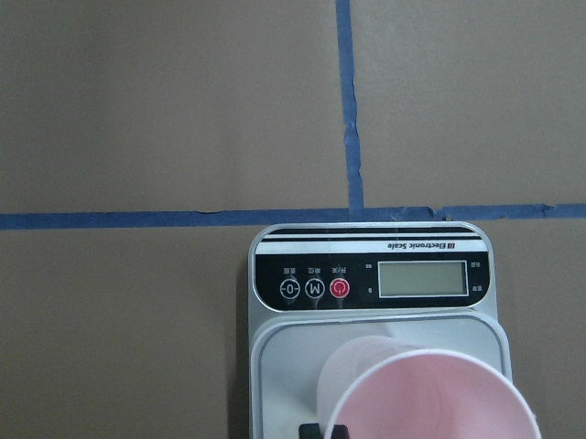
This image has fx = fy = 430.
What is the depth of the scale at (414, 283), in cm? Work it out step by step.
Physical size ≈ 14.1 cm
Opposite edges: (249, 332), (501, 327)
Size in the image = √((501 − 249)² + (332 − 327)²) = 252 px
Depth = focal length × physical size / size in the image = 430 × 14.1 / 252 = 24.1 cm
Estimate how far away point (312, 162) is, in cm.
27.8
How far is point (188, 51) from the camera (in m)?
0.282
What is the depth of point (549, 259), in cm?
28.1
